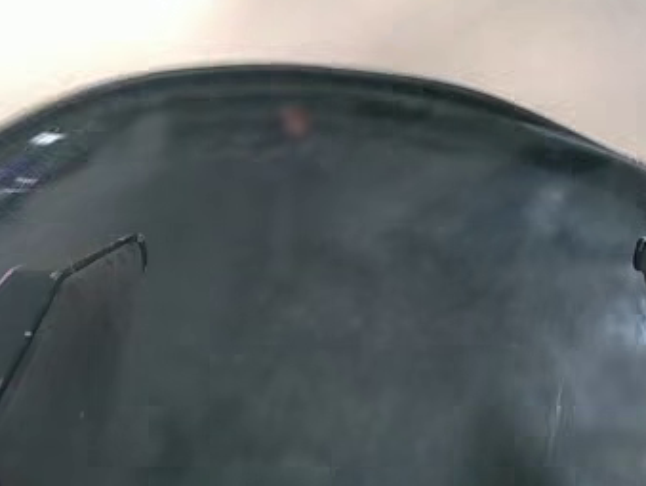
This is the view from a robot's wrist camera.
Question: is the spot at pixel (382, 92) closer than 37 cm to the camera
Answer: Yes

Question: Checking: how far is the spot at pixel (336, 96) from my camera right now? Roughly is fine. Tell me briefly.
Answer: 16 cm or so.

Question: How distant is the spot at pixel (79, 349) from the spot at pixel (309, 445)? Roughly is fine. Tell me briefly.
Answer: roughly 5 cm

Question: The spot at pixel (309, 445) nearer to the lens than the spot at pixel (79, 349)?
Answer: No

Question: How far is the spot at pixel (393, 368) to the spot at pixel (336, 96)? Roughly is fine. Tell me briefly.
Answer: Looks like 6 cm.

